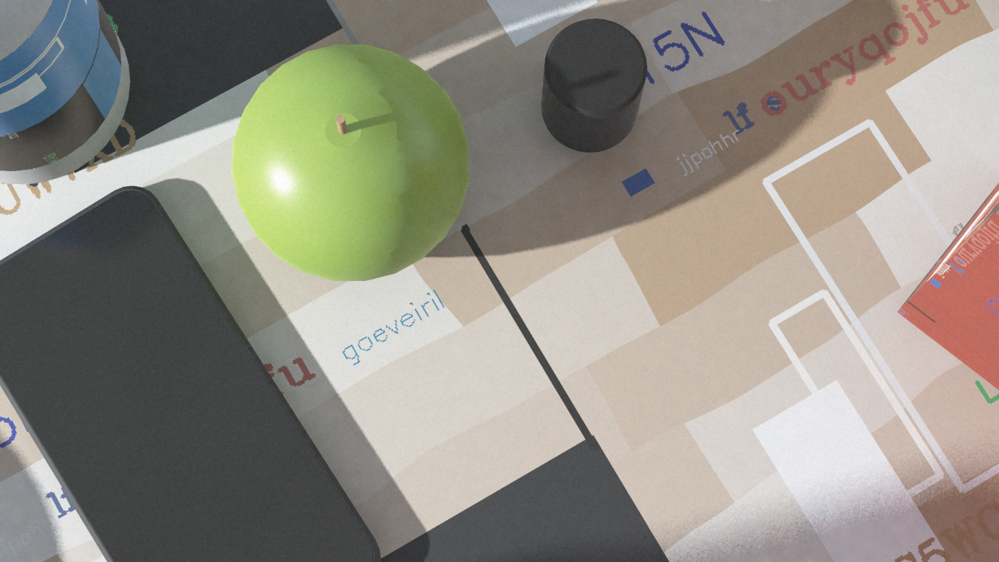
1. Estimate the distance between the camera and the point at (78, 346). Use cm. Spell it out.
fifty-eight centimetres
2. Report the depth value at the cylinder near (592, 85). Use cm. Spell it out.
fifty-seven centimetres
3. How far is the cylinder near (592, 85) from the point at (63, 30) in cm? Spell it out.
sixteen centimetres
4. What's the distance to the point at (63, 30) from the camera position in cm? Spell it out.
fifty-two centimetres
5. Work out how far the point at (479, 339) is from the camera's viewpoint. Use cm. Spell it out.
fifty-nine centimetres
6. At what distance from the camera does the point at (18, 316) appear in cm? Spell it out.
fifty-eight centimetres
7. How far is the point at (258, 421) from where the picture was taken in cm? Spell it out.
fifty-seven centimetres
